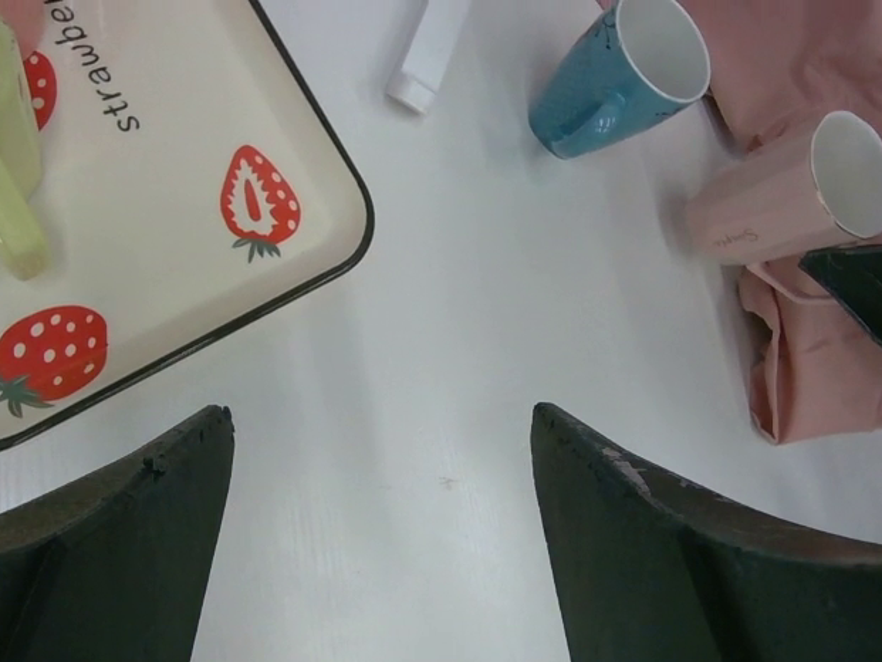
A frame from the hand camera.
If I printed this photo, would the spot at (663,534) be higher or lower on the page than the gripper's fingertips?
lower
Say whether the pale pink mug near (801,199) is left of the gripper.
no
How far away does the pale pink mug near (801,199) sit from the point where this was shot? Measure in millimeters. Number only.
383
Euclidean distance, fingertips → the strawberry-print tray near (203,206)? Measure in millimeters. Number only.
230
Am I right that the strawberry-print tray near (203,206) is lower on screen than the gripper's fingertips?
no
